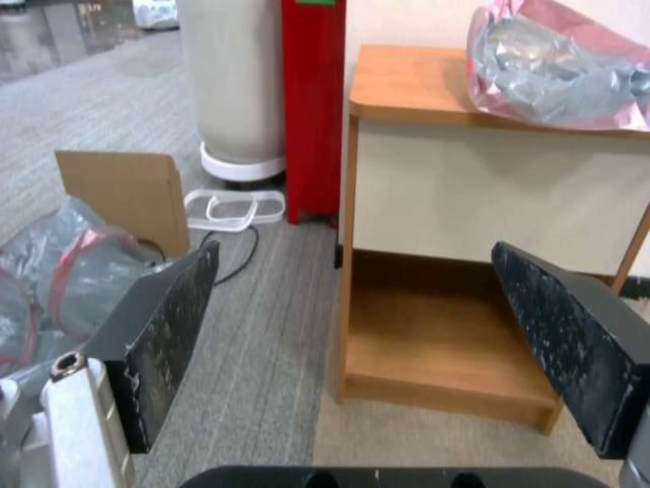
Question: I need to know which of the bag at <562, 74> and pixel <447, 415> is farther from the camera. Reply in plain English.
Answer: Pixel <447, 415>, it's more distant.

Question: Which has the lower depth value, pixel <23, 80> or pixel <93, 316>? Reply in plain English.
Answer: Pixel <93, 316> is closer.

Question: How far is pixel <23, 80> located from the bag at <562, 74>? Reply in plain English.
Answer: 2.915m

Question: What distance is pixel <584, 396> from the camera at? Reply in plain English.
Answer: About 0.082m.

